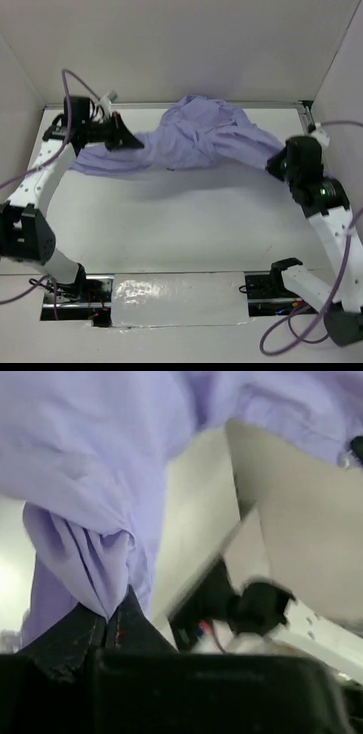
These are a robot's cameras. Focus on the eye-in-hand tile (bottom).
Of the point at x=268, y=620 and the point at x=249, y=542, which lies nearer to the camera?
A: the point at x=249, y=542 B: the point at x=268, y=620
B: the point at x=268, y=620
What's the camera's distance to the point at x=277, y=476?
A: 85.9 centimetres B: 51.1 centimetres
A: 85.9 centimetres
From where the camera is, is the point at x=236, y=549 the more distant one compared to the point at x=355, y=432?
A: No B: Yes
B: Yes
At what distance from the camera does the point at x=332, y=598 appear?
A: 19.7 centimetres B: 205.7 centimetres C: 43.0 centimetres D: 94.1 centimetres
D: 94.1 centimetres
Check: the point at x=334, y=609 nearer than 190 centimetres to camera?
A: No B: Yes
B: Yes
